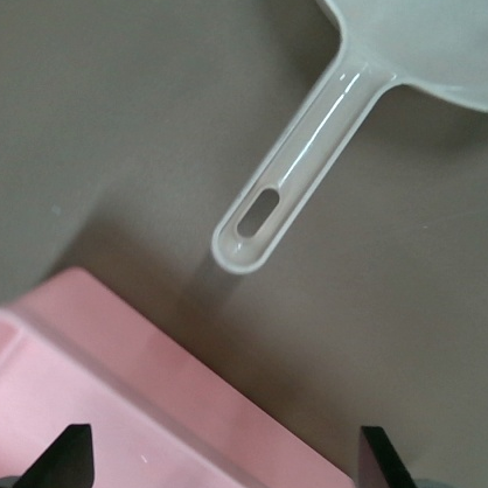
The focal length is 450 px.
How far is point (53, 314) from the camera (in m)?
0.258
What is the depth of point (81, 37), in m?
0.278
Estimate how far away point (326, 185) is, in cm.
30.6
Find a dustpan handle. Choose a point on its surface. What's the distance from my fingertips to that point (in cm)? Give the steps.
Where the fingertips would meet: pixel (226, 452), depth ≈ 16.4 cm
Dustpan handle: pixel (342, 96), depth ≈ 22.0 cm
Forward = object depth - fingertip depth = 22.0 - 16.4 = 5.6 cm
Right of the fingertips ≈ 5.3 cm
Down from the fingertips ≈ -15.3 cm
Distance = √(forward² + right² + down²) = √(5.6² + 5.3² + (-15.3)²) = 17.1 cm
